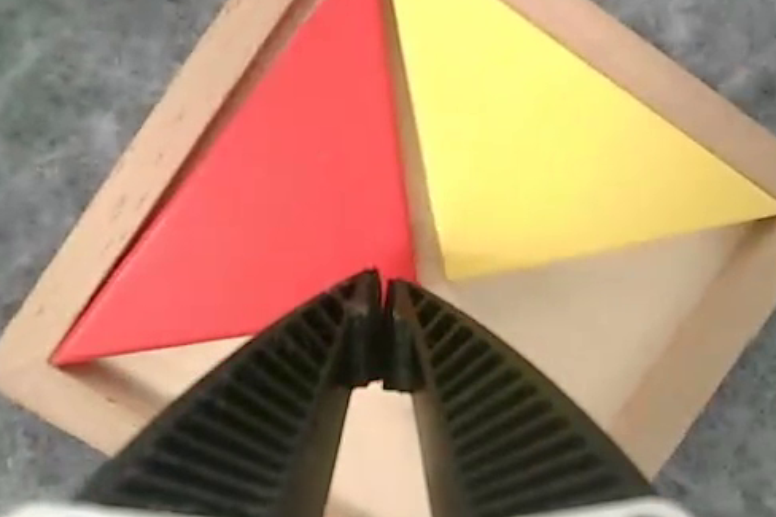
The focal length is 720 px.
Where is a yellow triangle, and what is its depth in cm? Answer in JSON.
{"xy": [527, 139], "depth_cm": 13.6}
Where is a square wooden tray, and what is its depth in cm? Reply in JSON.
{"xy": [151, 155], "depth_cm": 13.2}
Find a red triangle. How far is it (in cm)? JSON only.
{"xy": [287, 198], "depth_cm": 13.2}
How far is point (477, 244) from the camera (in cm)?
13.6
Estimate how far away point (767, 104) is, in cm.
14.7
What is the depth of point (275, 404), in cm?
9.3
